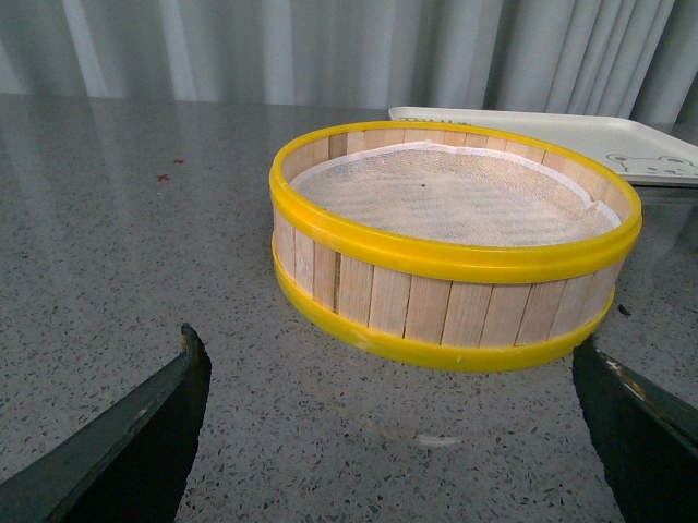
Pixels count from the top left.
Input: The surface at <155, 315> nearer to the lens than the surface at <498, 230>? True or false?
Output: True.
Input: how far away is the surface at <271, 495> from the camera in this shot
A rough figure will do. Write numbers in words.
Output: Fifteen centimetres.
Input: So how far away from us is the surface at <558, 251> in this picture? A rough figure will do. Write numbers in words.
Output: Eighteen centimetres.
Input: Straight-line distance, the surface at <277, 216> to the surface at <155, 315>? A rough figure will do. Write numbers in words.
Output: Nine centimetres.
Input: How far is the surface at <277, 216> from where the picture was taken? A rough figure will do. Write numbers in words.
Output: Twenty-four centimetres.
Input: Quick one: depth of the surface at <33, 187>? A rough figure will do. Write numbers in words.
Output: Thirty-eight centimetres.
Input: How far does the camera sit from the surface at <148, 373>? A rough figure will do. Write numbers in words.
Output: Twenty centimetres.
